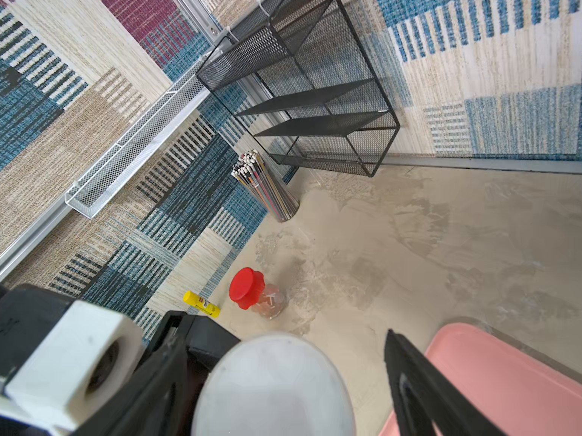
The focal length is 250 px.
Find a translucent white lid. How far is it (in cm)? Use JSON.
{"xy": [273, 387], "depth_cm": 8.5}
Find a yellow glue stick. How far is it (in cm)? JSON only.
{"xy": [201, 303], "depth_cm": 61.7}
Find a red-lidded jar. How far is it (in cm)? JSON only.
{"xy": [246, 289], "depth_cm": 47.2}
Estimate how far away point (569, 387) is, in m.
0.251
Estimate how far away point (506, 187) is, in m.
0.406
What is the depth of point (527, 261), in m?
0.334
